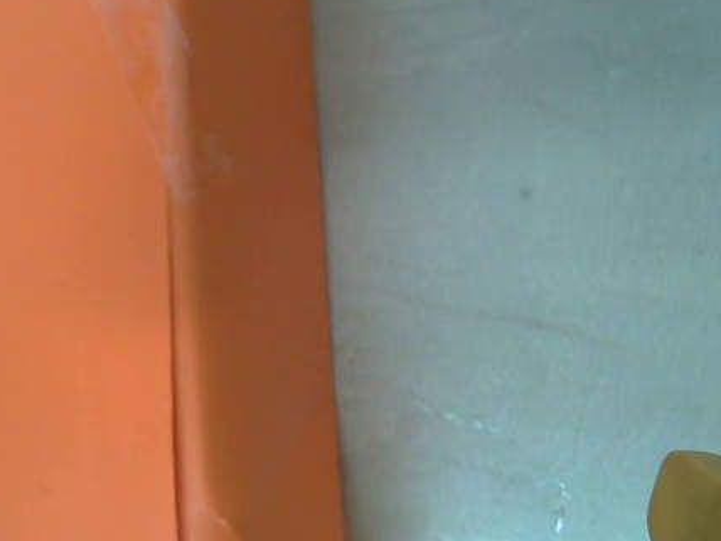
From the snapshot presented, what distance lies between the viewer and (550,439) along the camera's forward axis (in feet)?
0.61

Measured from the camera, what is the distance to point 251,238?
0.17 m

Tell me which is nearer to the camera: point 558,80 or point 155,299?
point 155,299

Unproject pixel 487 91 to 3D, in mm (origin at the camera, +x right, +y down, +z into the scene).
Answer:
(35, -50, 187)

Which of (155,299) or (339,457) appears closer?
(155,299)

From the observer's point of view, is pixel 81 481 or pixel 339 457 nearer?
pixel 81 481

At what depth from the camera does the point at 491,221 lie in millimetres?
189

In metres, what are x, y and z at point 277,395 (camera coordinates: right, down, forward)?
(-0.022, 0.033, 0.176)

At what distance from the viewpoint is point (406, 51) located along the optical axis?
0.20m

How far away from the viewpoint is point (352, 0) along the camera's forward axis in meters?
0.20

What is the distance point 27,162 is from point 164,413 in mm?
76

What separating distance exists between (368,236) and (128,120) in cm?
8.2

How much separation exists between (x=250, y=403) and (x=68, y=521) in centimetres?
5.6

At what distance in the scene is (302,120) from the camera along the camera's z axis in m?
0.20

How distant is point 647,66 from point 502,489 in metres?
0.12

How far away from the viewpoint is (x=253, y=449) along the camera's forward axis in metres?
0.16

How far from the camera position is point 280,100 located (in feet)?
0.61

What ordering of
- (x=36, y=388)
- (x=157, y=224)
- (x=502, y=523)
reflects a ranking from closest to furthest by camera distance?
(x=157, y=224), (x=36, y=388), (x=502, y=523)

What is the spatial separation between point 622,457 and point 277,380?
0.09 meters

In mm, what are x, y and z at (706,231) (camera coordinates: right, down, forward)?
(85, -10, 168)

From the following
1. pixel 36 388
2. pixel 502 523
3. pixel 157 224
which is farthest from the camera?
pixel 502 523

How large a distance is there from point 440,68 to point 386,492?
5.06 inches

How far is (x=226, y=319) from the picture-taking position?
0.16 meters
